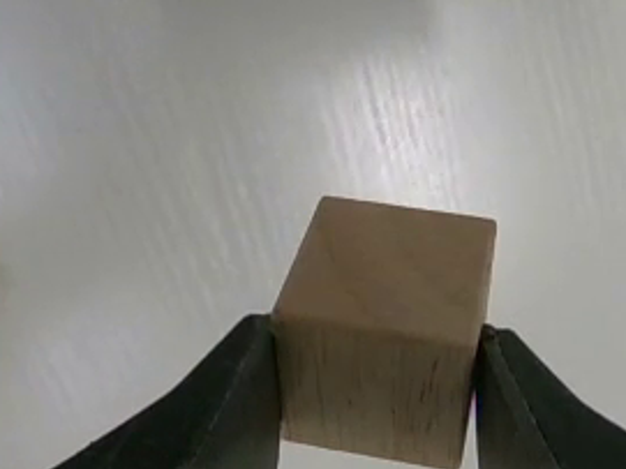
Prompt: Find the true width of the small tan cube at <379, 313>. Report lengths in centimetres. Tell me briefly.
Response: For the small tan cube at <379, 313>, the width is 3.0 cm.

Prompt: Estimate how far from the lens the small tan cube at <379, 313> is. Report lengths in centimetres. Tell me briefly.
Response: The small tan cube at <379, 313> has a depth from the camera of 13.6 cm.

